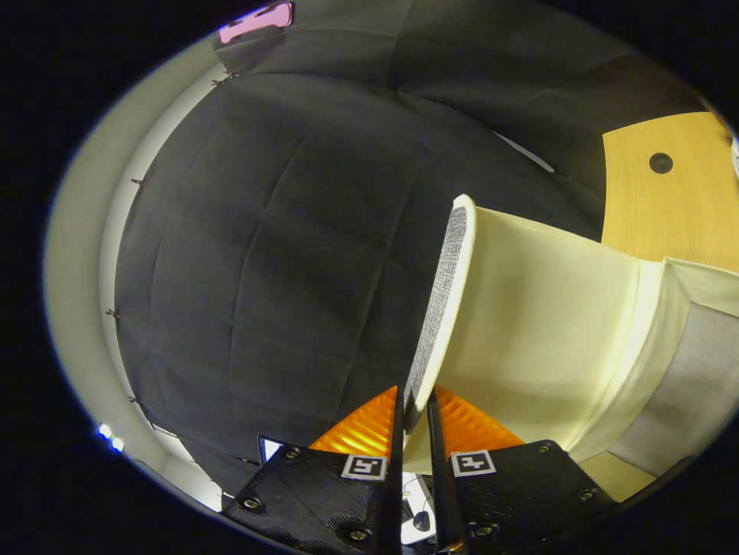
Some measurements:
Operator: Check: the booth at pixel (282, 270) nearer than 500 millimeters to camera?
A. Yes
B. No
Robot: B. No
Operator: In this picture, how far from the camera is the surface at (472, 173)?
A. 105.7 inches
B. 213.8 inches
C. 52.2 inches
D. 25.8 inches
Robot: D. 25.8 inches
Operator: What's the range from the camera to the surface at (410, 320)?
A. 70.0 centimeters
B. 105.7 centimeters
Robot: A. 70.0 centimeters
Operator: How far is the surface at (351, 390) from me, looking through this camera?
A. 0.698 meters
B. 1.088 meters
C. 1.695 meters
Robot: A. 0.698 meters
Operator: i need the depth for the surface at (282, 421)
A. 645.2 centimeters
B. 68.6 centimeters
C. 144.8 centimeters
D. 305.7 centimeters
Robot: B. 68.6 centimeters
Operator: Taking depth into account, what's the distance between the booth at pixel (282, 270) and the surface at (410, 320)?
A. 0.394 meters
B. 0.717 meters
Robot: A. 0.394 meters
